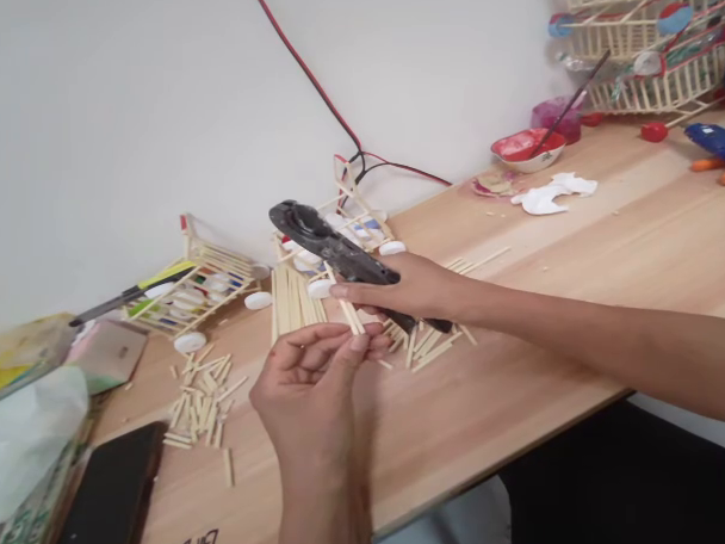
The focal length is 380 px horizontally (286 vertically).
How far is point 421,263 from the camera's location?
0.298 m

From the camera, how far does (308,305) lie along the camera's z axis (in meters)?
0.484

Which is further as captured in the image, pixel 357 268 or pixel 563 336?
pixel 357 268

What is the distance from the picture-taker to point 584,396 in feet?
0.887

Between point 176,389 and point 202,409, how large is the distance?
0.218ft

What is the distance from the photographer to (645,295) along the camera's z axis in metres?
0.284

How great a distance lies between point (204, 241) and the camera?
0.505 m

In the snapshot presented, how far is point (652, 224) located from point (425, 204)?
29.6 centimetres

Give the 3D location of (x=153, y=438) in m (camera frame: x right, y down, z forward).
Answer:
(-0.196, 0.209, 0.449)

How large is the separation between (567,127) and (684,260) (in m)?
0.306

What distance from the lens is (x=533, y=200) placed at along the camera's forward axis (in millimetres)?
408

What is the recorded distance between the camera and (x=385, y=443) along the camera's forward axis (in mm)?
325

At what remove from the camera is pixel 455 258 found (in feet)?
1.389

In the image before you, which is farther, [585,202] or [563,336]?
[585,202]

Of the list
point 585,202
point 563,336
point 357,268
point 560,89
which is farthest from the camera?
point 560,89

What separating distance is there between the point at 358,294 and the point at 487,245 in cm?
18.8

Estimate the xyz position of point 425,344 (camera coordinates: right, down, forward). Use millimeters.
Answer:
(61, 88, 366)

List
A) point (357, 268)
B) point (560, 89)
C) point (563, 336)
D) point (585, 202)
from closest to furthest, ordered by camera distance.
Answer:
point (563, 336), point (357, 268), point (585, 202), point (560, 89)

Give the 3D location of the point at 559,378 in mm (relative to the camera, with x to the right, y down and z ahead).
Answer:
(151, 108, 286)

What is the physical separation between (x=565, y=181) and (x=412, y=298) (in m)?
0.287

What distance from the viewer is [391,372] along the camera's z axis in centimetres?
36.4

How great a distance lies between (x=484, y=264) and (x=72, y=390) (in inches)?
19.07
